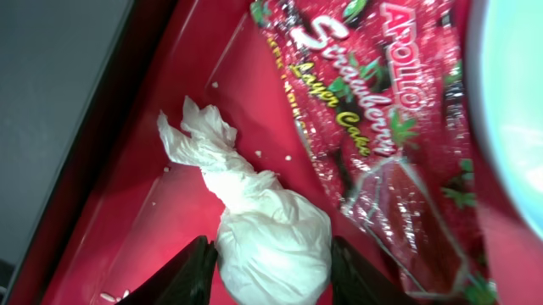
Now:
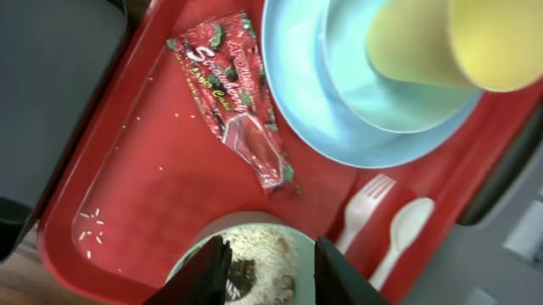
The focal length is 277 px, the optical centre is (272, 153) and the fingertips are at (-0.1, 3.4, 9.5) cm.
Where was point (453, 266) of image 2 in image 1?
out of view
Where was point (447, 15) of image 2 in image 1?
out of view
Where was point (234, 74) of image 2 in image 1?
[383, 78]
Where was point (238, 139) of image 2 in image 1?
[377, 211]
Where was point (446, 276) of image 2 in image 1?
out of view
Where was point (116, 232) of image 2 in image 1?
out of view
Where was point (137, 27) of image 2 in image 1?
out of view
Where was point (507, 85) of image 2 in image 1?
out of view
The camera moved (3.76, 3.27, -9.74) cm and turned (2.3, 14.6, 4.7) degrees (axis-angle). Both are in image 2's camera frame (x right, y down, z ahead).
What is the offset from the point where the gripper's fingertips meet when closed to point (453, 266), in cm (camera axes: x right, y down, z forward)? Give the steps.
In image 1: out of view, so can't triangulate
Estimated depth ≈ 24.3 cm
Right of the camera ≈ 16.1 cm
Down from the camera ≈ 10.1 cm
From the fingertips = (right, down, depth) - fingertips = (16.1, 10.1, 24.3) - (-0.1, 3.4, 9.5) = (16.2, 6.7, 14.8) cm
Between the fingers? no
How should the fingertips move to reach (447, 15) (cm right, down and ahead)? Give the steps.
In image 1: out of view, so can't triangulate
Estimated depth ≈ 12.3 cm
Right of the camera = (x - centre x) * depth / focal length = (447 - 272) * 12.3 / 277 = 7.8 cm
Down from the camera = (y - centre y) * depth / focal length = (15 - 153) * 12.3 / 277 = -6.1 cm
From the fingertips = (right, down, depth) - fingertips = (7.8, -6.1, 12.3) - (-0.1, 3.4, 9.5) = (7.9, -9.5, 2.8) cm
Between the fingers? no
